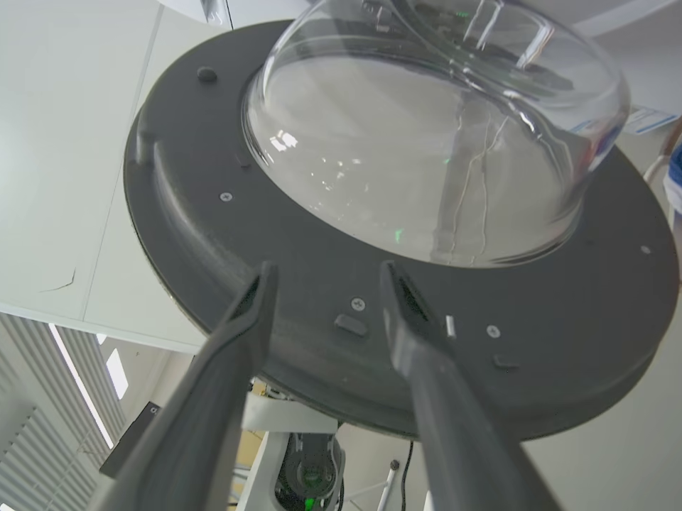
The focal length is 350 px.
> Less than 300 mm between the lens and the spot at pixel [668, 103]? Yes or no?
No
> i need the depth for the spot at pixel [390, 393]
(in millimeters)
177 mm
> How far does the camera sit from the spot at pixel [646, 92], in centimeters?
49.0 cm
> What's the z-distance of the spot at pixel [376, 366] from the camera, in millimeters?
175 mm
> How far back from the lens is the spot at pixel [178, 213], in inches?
8.0 in
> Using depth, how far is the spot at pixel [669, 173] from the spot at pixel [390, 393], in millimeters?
435 mm
